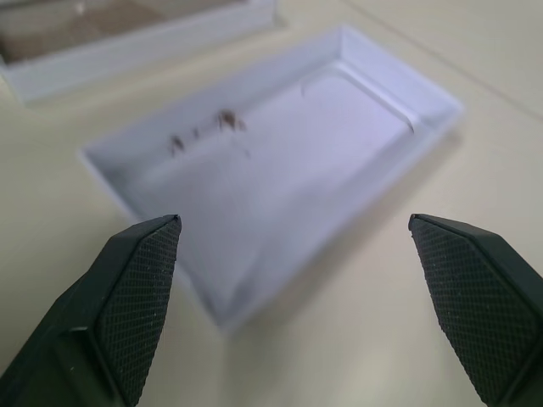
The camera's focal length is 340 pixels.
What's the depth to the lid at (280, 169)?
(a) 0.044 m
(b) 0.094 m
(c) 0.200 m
(c)
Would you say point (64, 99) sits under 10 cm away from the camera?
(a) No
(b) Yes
(a)
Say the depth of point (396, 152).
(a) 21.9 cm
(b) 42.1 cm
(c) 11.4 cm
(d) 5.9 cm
(a)
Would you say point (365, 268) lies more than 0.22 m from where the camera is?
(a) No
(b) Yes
(a)
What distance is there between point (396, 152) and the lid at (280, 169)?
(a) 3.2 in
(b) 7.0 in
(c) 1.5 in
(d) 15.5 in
(a)
